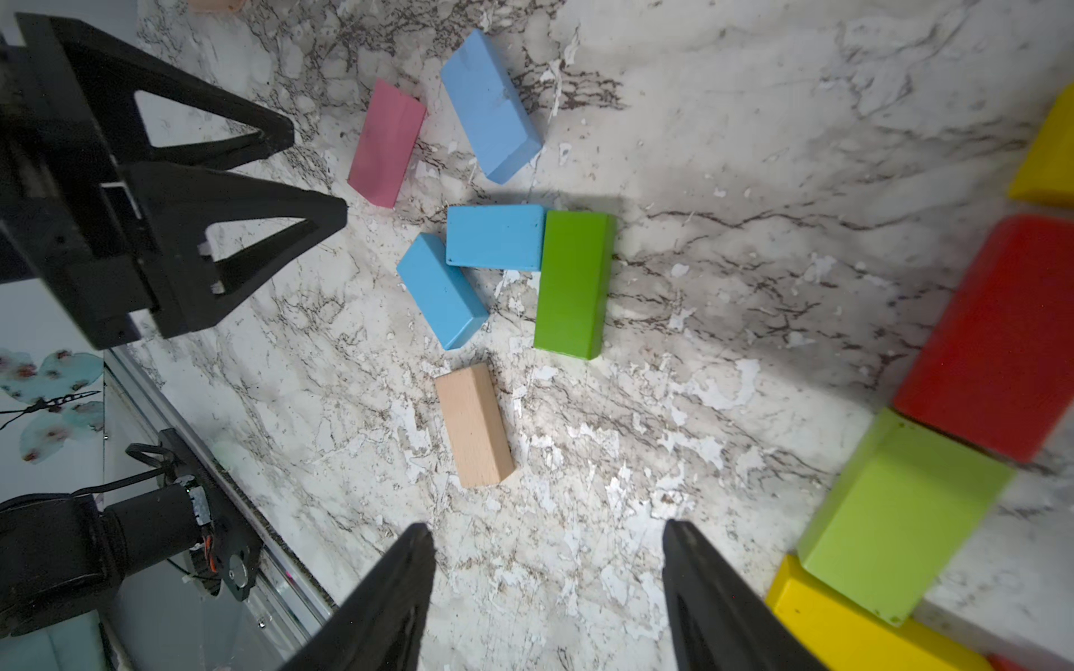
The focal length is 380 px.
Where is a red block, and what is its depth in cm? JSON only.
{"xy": [393, 117], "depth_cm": 21.1}
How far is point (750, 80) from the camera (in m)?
0.14
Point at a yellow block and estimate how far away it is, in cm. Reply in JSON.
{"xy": [848, 637], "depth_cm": 13.1}
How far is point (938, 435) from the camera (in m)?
0.12
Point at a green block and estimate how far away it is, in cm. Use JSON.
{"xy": [912, 497], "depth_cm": 12.0}
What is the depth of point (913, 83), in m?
0.12
